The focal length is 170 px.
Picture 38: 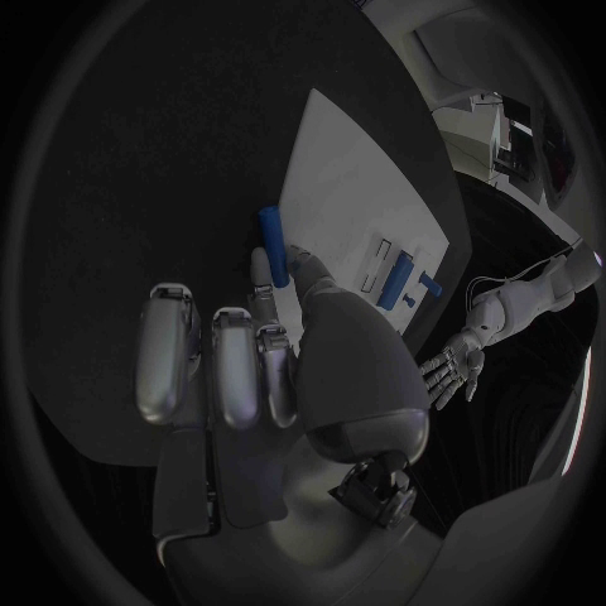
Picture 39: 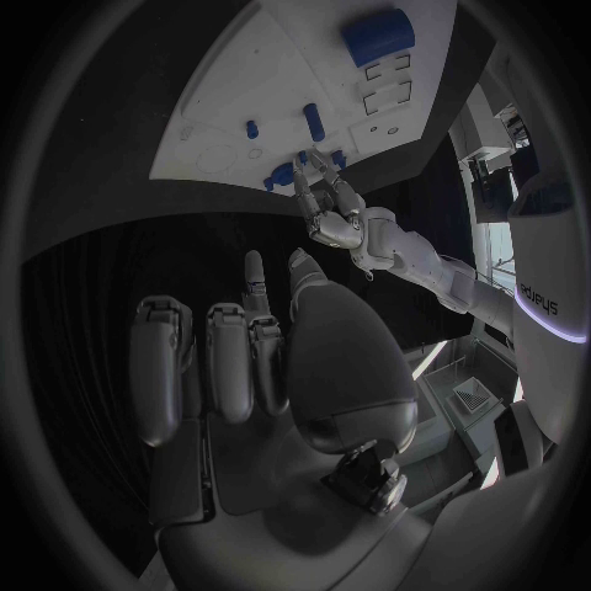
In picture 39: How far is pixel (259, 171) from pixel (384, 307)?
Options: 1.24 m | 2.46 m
1.24 m
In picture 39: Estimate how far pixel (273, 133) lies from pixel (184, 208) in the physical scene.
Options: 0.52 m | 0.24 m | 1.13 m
0.24 m
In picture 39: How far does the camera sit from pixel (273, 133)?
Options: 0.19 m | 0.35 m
0.19 m
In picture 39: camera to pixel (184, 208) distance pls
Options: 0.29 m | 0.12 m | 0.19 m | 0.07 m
0.29 m
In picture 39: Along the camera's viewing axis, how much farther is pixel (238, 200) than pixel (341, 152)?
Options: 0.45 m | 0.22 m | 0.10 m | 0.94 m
0.10 m
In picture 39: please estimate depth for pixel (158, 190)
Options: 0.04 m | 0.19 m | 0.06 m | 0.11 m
0.19 m
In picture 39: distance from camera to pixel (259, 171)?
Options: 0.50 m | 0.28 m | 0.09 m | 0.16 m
0.28 m
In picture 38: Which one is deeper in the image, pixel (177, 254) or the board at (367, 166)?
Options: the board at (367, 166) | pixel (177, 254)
the board at (367, 166)
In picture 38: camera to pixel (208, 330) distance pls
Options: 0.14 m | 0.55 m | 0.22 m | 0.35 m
0.14 m
